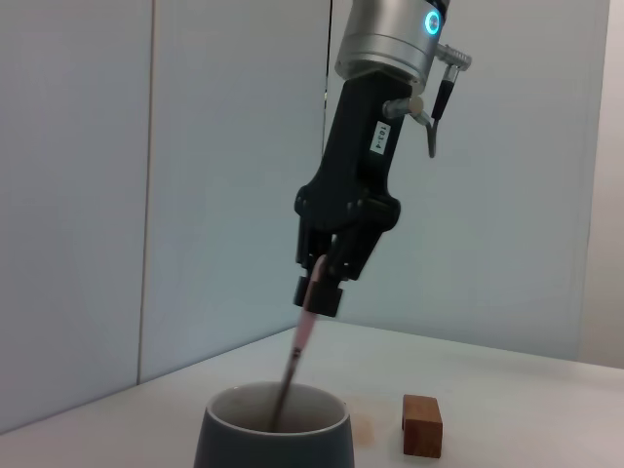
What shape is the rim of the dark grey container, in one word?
round

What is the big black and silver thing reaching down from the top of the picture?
a robot arm

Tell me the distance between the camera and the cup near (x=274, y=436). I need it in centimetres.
28.9

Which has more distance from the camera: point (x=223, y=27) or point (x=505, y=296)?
point (x=505, y=296)

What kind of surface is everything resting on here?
a plain white tabletop

